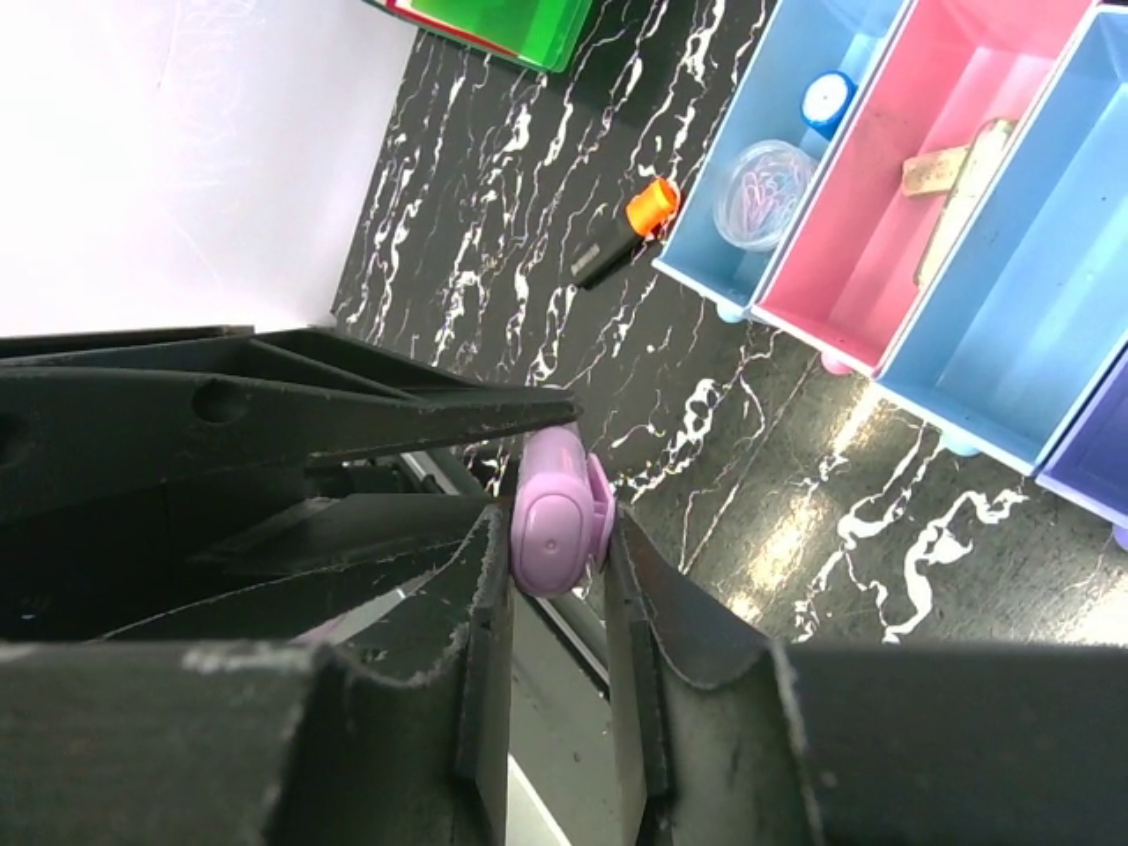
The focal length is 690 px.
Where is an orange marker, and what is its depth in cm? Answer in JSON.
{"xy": [656, 203], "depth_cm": 48.2}
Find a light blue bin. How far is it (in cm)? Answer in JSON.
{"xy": [1016, 335], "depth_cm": 33.4}
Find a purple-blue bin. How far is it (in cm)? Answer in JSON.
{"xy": [1098, 459], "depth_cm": 30.8}
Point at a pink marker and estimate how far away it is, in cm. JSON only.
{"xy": [566, 497], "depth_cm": 12.1}
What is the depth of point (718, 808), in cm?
4.8
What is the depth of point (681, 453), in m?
0.479
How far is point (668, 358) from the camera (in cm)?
48.9
